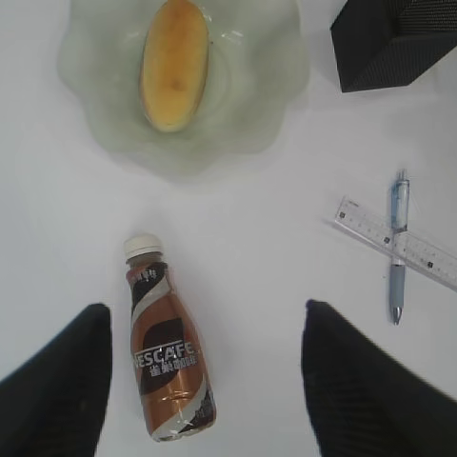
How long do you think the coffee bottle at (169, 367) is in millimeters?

164

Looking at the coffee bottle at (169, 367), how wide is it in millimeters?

55

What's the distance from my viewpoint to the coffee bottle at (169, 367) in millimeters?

367

